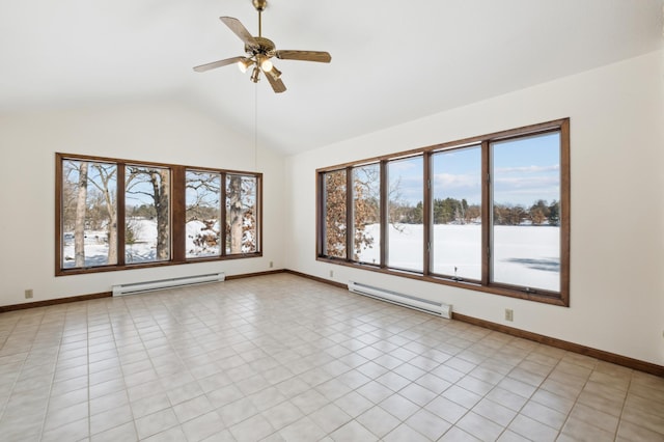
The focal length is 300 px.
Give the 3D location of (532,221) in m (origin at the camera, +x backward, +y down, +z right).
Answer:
(-3.34, 0.01, 2.24)

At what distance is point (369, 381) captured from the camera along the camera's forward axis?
247 centimetres

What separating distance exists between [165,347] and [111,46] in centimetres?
324

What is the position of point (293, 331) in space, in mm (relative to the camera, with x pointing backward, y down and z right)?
(-3525, 1301, -458)

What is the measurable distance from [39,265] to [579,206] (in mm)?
6941

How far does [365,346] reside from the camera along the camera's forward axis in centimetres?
314

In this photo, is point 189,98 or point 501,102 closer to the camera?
point 501,102

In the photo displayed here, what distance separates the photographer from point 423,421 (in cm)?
199

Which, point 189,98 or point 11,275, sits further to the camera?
point 189,98

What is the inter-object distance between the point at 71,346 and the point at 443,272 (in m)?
4.43

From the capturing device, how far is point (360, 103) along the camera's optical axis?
426 cm

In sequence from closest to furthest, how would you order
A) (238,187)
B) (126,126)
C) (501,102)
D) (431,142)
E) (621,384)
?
(621,384) < (501,102) < (431,142) < (126,126) < (238,187)

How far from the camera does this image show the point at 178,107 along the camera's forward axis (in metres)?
5.57

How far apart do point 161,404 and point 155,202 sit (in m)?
4.26

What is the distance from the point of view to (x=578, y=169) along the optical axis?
2941mm

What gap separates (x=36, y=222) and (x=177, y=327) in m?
2.86

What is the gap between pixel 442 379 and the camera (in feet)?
8.20

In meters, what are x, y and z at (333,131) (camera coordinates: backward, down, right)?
(-5.29, -1.58, 0.03)

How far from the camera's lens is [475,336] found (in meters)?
3.35

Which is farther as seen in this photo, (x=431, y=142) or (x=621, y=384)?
(x=431, y=142)

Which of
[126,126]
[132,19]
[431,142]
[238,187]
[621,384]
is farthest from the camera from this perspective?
[238,187]

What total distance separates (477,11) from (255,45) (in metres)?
1.90

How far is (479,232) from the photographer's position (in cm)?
377
